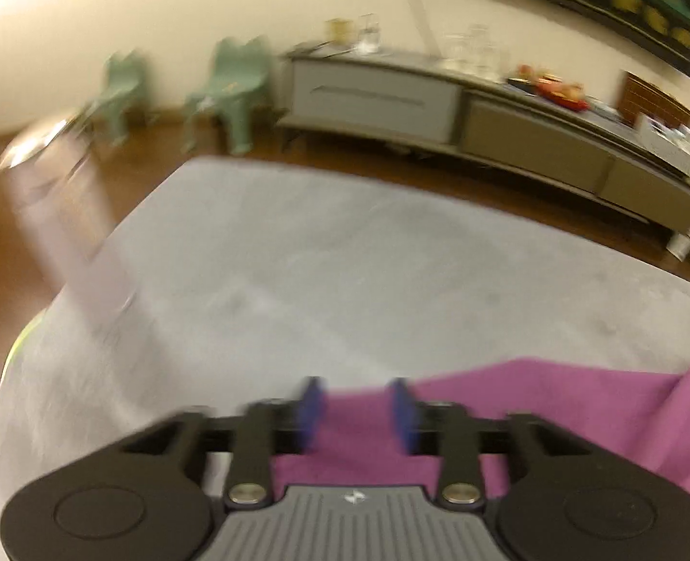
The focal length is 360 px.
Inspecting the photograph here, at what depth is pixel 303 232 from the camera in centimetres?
36.7

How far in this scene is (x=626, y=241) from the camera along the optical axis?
1274 mm

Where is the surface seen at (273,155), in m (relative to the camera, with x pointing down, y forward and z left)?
(-0.550, 1.498, 0.314)

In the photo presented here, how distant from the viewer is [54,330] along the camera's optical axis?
10.09 inches

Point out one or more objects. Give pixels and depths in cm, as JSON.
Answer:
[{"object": "blurred translucent cup", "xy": [64, 227], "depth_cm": 21.2}, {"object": "purple garment", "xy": [571, 411], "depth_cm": 22.4}]

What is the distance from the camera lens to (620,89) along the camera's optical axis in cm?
114.3

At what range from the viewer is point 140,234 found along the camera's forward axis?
1.165ft

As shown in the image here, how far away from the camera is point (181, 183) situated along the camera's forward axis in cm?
42.8

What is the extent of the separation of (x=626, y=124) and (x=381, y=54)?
1.158 meters

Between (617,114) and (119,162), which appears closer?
(617,114)

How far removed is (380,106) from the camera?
1248mm

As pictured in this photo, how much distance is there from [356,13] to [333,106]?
519 millimetres

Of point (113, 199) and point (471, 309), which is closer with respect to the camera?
point (471, 309)

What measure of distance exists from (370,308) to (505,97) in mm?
1172

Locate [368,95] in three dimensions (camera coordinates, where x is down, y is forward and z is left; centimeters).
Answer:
(-69.7, 122.9, -8.2)

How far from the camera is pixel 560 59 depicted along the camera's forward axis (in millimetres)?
1177

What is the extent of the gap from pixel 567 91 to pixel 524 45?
0.319m

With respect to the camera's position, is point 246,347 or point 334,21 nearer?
point 246,347
